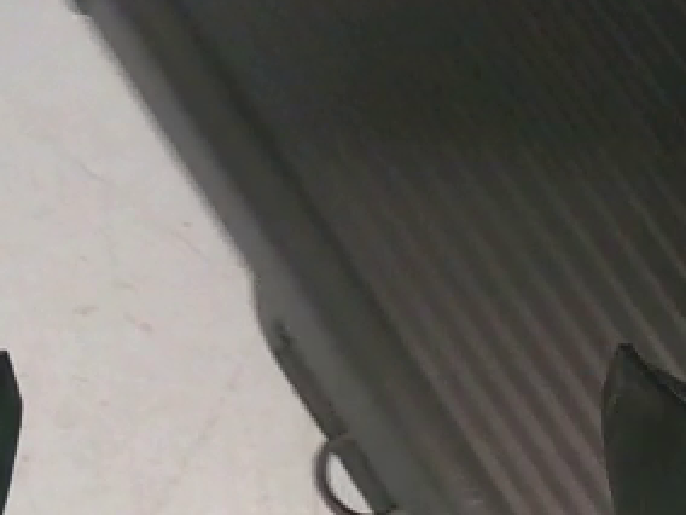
Find the distance between the point at <237, 293> and the camera. In centimetres, please. Just the number.
Answer: 31.8
In the actual world, the point at <455, 458> is how far from the point at <204, 407>, in centimetres? Just the number.
Answer: 13.1
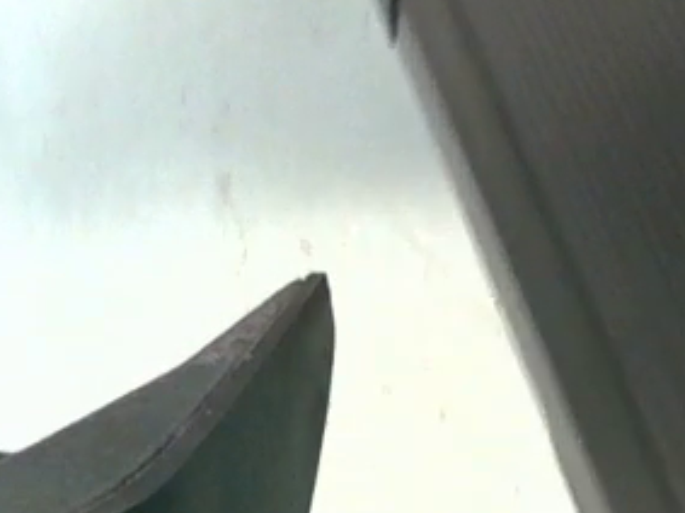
Find the distance between the point at <238, 214> and the camera. In centimetres, please. Just the number.
Answer: 39.2
In the actual world, the point at <238, 214> is how far from the point at <589, 156>, in centimetres? Just the number.
Answer: 23.4
